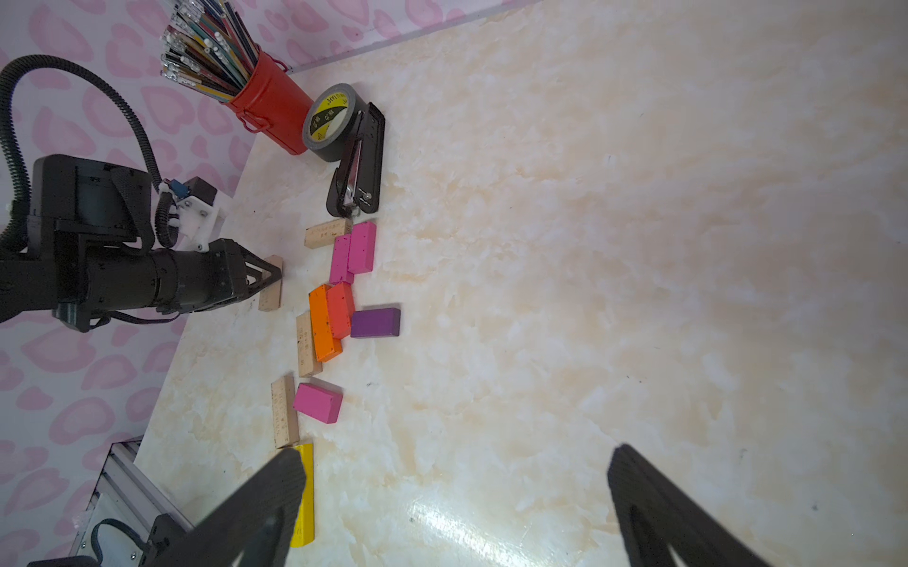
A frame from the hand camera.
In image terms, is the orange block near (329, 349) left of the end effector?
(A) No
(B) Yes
(B)

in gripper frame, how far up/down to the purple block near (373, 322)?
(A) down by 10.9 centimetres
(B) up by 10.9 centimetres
(A)

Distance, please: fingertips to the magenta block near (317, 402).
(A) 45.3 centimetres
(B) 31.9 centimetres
(B)

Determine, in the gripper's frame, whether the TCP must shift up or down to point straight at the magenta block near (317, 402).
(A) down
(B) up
(A)

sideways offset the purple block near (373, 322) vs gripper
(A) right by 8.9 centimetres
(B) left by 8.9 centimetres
(B)

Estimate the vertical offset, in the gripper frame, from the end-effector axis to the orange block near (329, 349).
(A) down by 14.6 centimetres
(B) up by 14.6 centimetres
(A)

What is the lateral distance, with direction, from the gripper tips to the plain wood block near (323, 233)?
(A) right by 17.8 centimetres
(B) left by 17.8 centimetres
(B)

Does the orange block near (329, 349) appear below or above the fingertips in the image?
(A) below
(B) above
(B)

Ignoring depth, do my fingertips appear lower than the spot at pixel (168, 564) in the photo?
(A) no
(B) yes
(A)

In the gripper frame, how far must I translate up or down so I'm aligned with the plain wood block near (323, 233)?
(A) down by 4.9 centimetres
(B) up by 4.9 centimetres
(A)

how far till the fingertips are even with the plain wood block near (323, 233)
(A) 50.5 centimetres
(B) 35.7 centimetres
(B)

